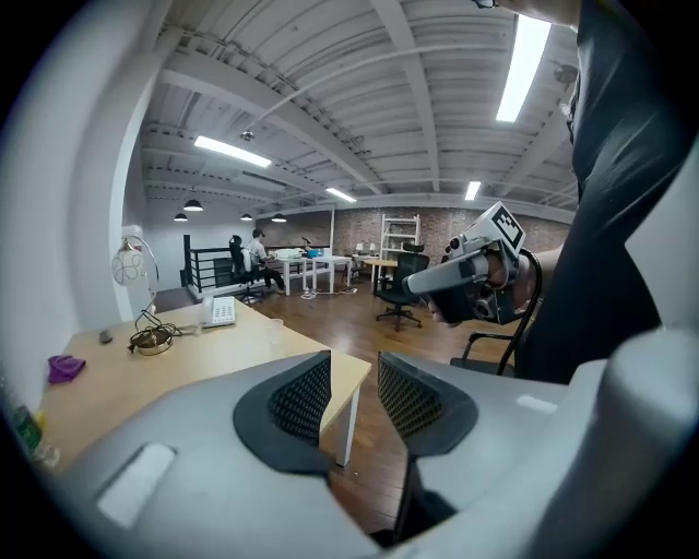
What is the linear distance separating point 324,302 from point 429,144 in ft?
10.532

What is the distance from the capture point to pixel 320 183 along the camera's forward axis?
458.1cm

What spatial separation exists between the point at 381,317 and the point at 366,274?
2.731 metres

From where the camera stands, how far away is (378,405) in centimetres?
104.7

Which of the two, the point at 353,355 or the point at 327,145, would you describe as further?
the point at 327,145

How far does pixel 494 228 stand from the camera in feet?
0.545

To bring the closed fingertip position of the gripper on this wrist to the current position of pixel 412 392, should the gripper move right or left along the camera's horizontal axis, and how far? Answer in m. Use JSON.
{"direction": "right", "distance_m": 0.021}

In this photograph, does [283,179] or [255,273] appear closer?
[255,273]

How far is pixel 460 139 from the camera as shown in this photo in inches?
74.03

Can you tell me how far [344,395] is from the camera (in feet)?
1.235

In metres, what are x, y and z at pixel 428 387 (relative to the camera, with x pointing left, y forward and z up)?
(-0.031, 0.056, -0.045)

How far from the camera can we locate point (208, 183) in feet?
11.123

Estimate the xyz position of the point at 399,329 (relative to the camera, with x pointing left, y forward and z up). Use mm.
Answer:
(-677, 2213, -736)

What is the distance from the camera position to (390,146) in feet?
8.251

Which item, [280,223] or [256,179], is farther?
[280,223]

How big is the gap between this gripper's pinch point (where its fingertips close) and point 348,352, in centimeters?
177.0

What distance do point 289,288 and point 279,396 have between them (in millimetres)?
3949

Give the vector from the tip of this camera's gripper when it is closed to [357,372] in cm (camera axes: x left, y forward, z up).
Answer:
(-1.2, 35.1, -23.9)

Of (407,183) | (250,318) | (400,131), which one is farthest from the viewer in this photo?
(407,183)

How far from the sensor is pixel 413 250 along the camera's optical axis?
8.273ft

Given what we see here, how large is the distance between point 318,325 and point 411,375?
91.27 inches

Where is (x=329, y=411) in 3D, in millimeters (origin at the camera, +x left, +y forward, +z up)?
(51, 327, -319)

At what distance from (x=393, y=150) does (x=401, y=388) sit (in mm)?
3607

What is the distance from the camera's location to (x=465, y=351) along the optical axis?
920 mm

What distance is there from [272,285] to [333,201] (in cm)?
354.9

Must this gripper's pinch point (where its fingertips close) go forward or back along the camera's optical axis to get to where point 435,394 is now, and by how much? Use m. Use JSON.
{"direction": "back", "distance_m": 0.058}

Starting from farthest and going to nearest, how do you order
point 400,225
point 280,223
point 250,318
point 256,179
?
point 280,223 → point 400,225 → point 256,179 → point 250,318
